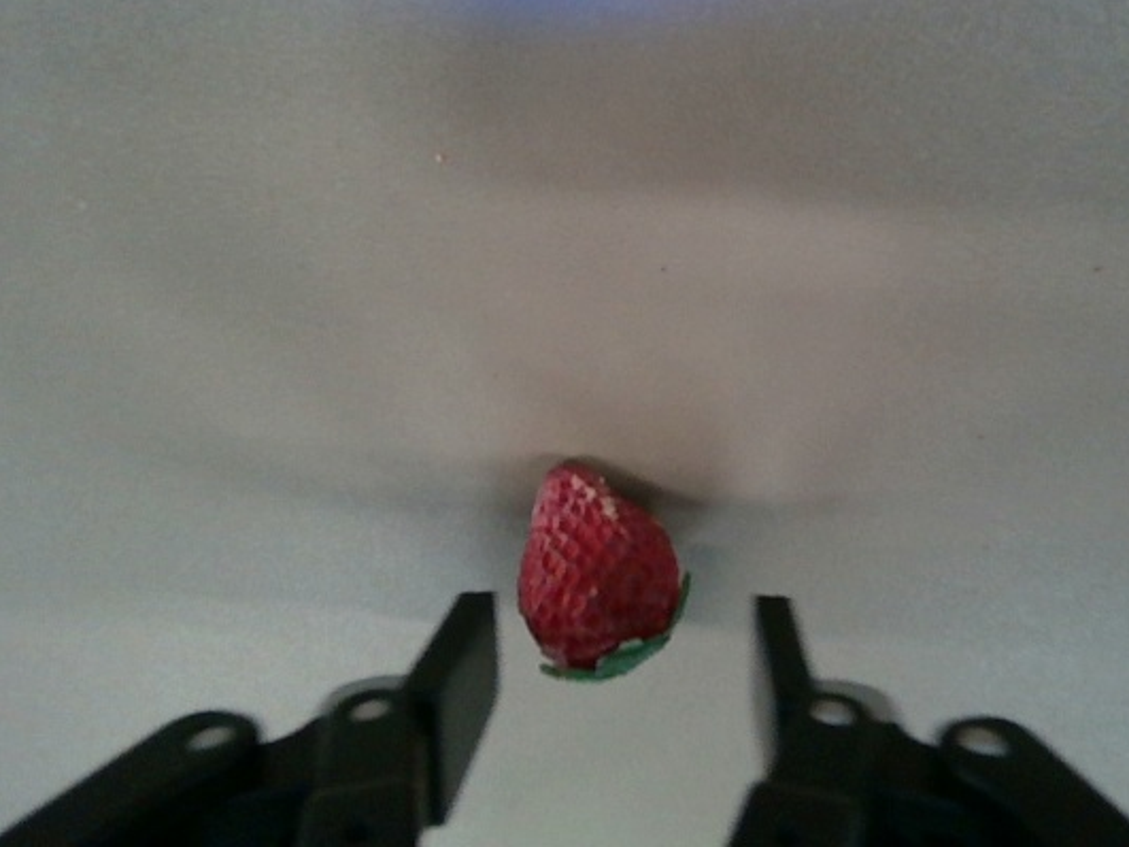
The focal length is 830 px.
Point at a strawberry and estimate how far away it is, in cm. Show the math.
Pixel: (600, 586)
Edges: (583, 677), (621, 496)
Size in pixels = √((621 − 583)² + (677 − 496)²) = 185 px
Actual size ≈ 3.3 cm
Distance = focal length × actual size / size in pixels = 830 × 3.3 / 185 = 14.8 cm
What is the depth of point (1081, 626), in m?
0.179
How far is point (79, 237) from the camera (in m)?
0.135
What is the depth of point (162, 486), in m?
0.161
